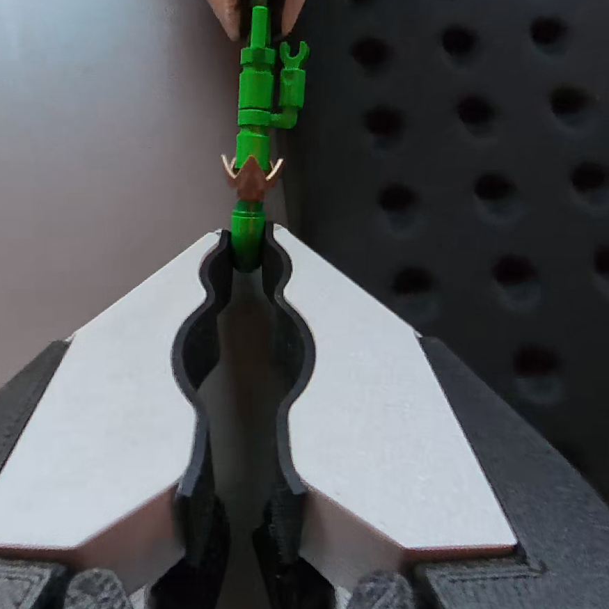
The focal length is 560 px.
<question>Please tell me the depth of the point at (x=443, y=212) as seen from the camera. [cm] Number only.</question>
<answer>13.9</answer>
<question>Give me the depth of the point at (x=74, y=344). [cm] Number only.</question>
<answer>9.1</answer>
<question>Compute the depth of the point at (x=361, y=439) in camera coordinates. [cm] Number only.</question>
<answer>7.9</answer>
<question>Give me the range from the camera to the point at (x=21, y=501). [cm] Number only.</question>
<answer>6.7</answer>
